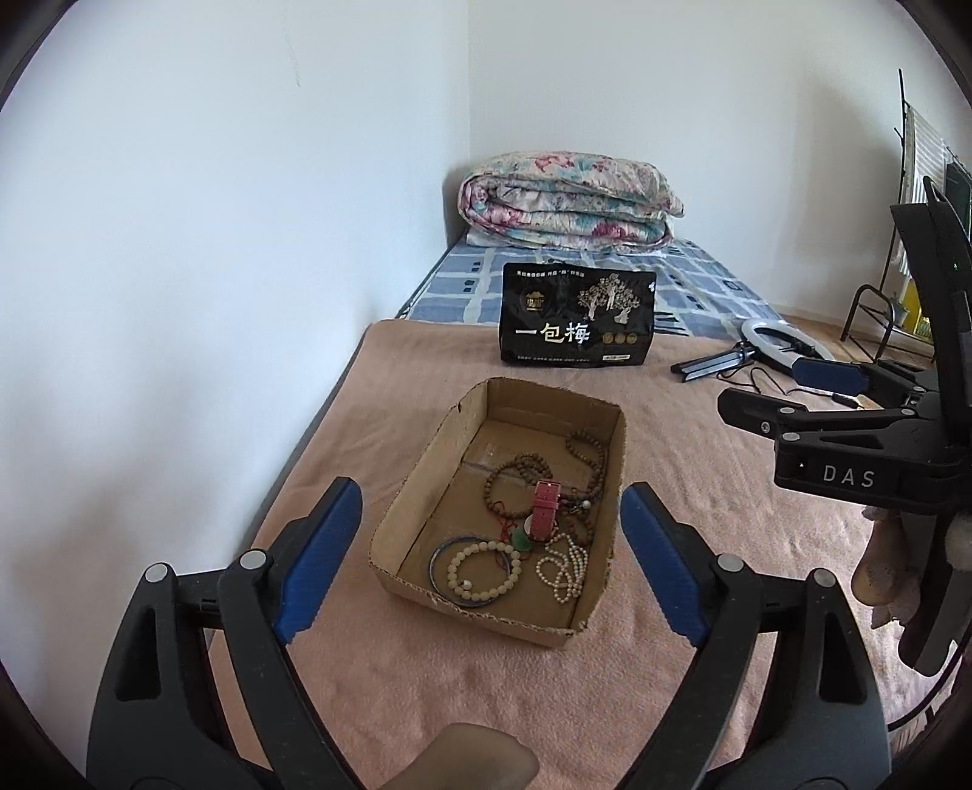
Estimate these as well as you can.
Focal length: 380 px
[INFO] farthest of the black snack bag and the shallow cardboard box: black snack bag
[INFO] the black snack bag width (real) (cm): 15
